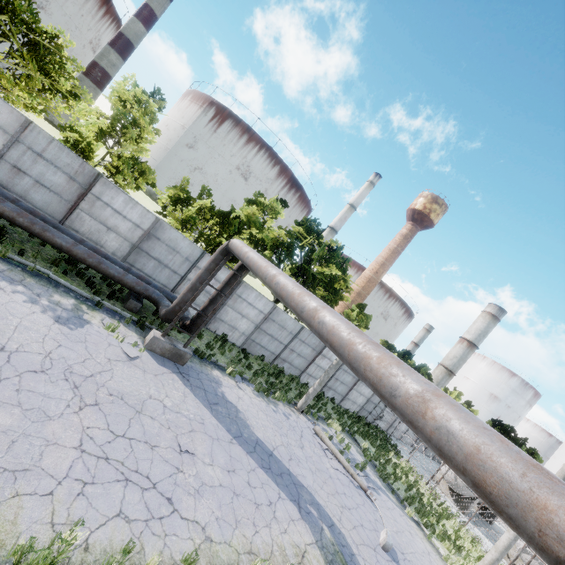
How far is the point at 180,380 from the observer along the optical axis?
10.4 meters

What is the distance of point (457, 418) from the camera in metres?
2.86

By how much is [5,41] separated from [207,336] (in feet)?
52.8

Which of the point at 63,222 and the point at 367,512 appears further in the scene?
the point at 63,222

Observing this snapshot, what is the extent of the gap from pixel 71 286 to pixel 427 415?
11911mm

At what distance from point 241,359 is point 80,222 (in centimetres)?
1043

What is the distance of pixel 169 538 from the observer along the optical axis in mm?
5430

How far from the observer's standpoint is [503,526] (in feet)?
100

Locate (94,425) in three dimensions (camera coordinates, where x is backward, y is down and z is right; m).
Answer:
(-6.37, 3.22, -4.23)

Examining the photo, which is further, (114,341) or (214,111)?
(214,111)

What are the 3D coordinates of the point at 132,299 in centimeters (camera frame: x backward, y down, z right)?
(-1211, 74, -641)

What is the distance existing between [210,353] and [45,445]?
27.4ft

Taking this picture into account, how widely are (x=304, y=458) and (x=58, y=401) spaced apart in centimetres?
953

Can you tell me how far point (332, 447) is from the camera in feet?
47.8

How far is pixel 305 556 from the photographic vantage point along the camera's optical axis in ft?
24.5

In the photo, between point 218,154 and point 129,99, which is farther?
point 218,154

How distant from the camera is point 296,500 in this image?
30.2 ft

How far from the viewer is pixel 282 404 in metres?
15.5

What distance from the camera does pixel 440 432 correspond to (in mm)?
2869

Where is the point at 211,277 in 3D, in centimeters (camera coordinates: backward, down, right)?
(-1088, -19, -274)

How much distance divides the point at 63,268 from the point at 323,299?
1499 cm

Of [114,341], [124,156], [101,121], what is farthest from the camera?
[124,156]

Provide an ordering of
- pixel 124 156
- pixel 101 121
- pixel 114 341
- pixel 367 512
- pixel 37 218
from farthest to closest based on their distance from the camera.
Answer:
pixel 124 156
pixel 101 121
pixel 367 512
pixel 37 218
pixel 114 341
